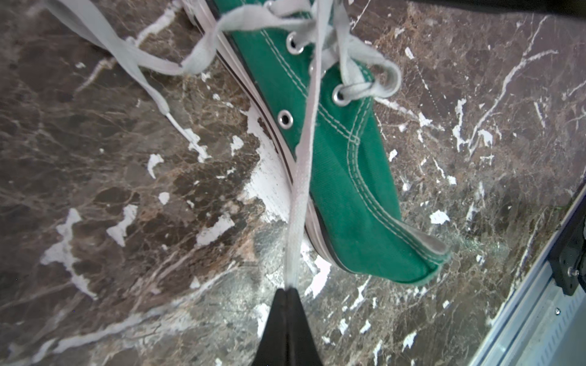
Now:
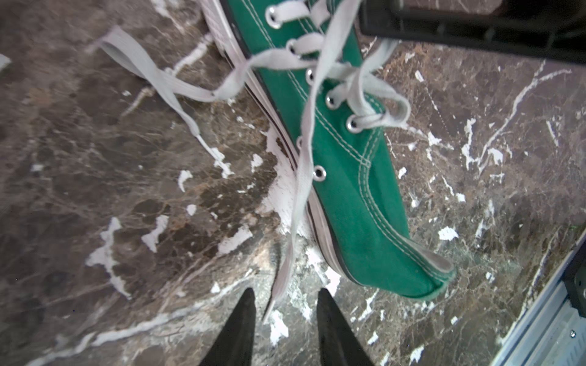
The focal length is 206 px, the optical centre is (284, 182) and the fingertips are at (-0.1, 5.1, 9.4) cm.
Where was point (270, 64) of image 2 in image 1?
[244, 25]
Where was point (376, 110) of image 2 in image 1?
[365, 78]
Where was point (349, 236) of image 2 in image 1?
[338, 220]
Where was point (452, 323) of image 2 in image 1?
[444, 307]
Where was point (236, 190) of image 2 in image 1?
[214, 175]
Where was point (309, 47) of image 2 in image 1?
[290, 7]
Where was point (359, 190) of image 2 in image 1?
[348, 170]
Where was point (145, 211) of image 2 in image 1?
[110, 201]
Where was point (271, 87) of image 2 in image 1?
[247, 54]
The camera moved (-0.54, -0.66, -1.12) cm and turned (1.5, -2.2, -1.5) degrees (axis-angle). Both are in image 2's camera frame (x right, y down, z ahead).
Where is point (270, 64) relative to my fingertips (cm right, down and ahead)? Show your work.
Same point in image 1: (244, 25)
Lens distortion: small
Without the rotation = (244, 25) rotated by (-1.5, 2.2, 1.5) degrees = (257, 33)
Parallax in y = 33 − 64 = -31 px
Pixels from centre = 33 − 182 = -149 px
Depth = (focal length × move down − pixels from centre × move ahead) / parallax = (206 × (-0.66) − (-149) × (-1.12)) / (-31) = (-135.96 − 166.88) / (-31) = -302.84 / (-31) = 9.8 cm
Right of the camera ≈ -0.7 cm
Down from the camera ≈ -5.2 cm
From the fingertips = (right, down, depth) − fingertips = (-0.7, -5.2, 9.8) − (-0.1, 5.1, 9.4) = (-0.6, -10.3, 0.4) cm
Would closing now pinch that exact spot? no
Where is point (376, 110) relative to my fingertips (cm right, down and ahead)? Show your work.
Same point in image 1: (365, 78)
Lens distortion: small
Without the rotation = (365, 78) rotated by (-1.5, 2.2, 1.5) degrees = (376, 85)
Parallax in y = 85 − 110 = -25 px
Pixels from centre = 85 − 182 = -97 px
Depth = (focal length × move down − pixels from centre × move ahead) / parallax = (206 × (-0.66) − (-97) × (-1.12)) / (-25) = (-135.96 − 108.64) / (-25) = -244.6 / (-25) = 9.8 cm
Right of the camera ≈ 4.4 cm
Down from the camera ≈ -3.2 cm
From the fingertips = (right, down, depth) − fingertips = (4.4, -3.2, 9.8) − (-0.1, 5.1, 9.4) = (4.5, -8.3, 0.4) cm
Would closing now pinch that exact spot? no
